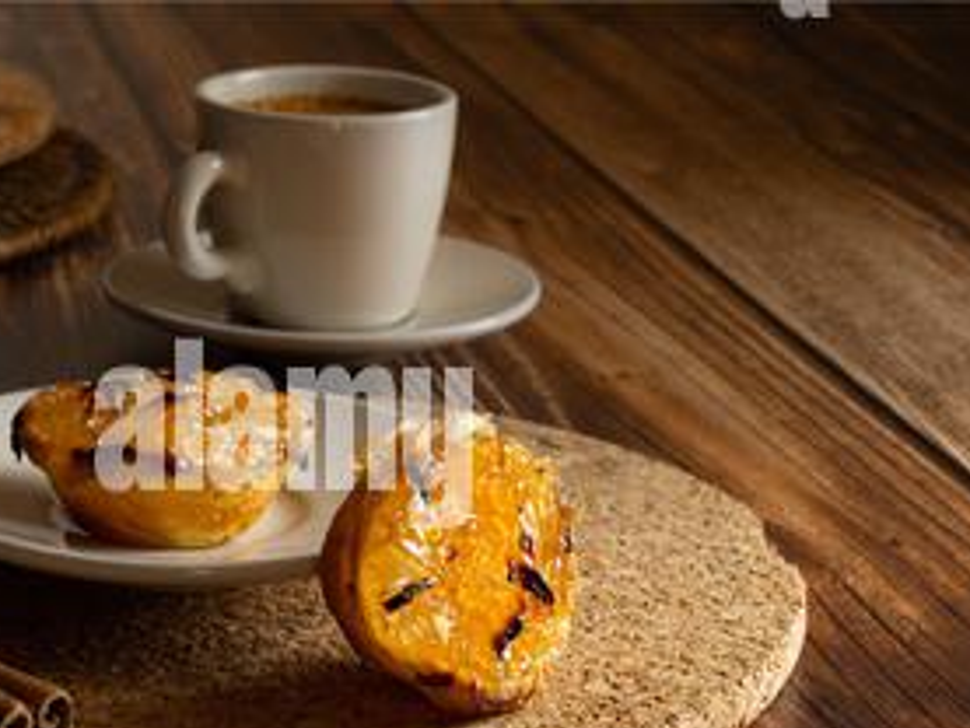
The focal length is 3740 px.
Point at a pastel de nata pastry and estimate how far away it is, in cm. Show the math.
Location: (456, 575)
Endpoints: (435, 701), (481, 425)
Apparent size = sqrt((481 - 435)^2 + (701 - 425)^2) = 280 px
True size ≈ 6.8 cm
Depth = focal length * true size / apparent size = 3740 * 6.8 / 280 = 90.8 cm
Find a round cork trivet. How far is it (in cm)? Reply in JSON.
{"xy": [292, 666], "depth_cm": 94.0}
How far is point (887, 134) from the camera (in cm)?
159.2
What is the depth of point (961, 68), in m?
1.748
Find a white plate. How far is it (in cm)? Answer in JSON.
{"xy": [47, 537], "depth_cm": 96.1}
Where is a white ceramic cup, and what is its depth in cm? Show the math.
Location: (316, 194)
Endpoints: (169, 250), (453, 138)
Apparent size = sqrt((453 - 169)^2 + (250 - 138)^2) = 305 px
True size ≈ 10.0 cm
Depth = focal length * true size / apparent size = 3740 * 10.0 / 305 = 122.6 cm
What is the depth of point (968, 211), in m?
1.446
